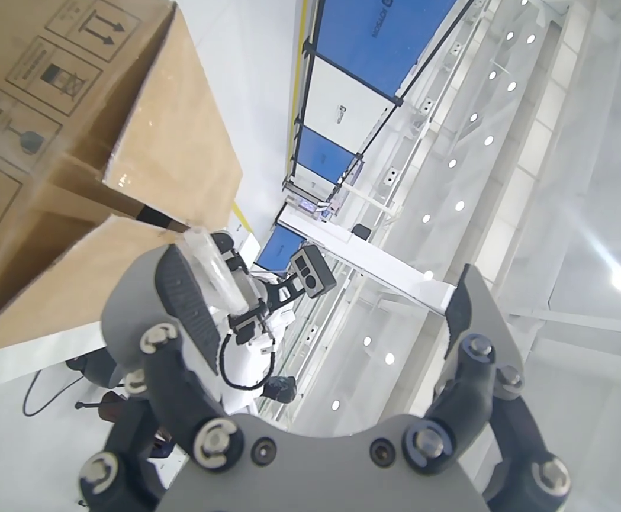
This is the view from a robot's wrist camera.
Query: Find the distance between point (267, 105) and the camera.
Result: ~2.74 m
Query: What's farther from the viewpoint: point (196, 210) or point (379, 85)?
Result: point (379, 85)
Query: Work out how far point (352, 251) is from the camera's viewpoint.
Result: ~5.61 m
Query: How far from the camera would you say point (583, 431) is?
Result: ~2.87 m
